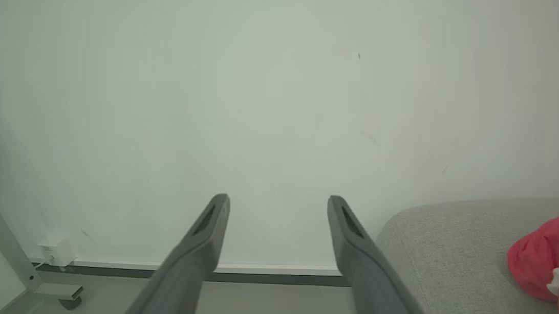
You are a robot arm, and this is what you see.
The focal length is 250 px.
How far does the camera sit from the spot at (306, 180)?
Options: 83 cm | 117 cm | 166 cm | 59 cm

59 cm

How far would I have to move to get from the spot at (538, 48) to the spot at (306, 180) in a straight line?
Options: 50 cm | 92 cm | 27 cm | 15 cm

50 cm

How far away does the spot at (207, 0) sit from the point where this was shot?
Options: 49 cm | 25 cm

49 cm

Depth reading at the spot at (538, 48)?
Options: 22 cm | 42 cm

42 cm

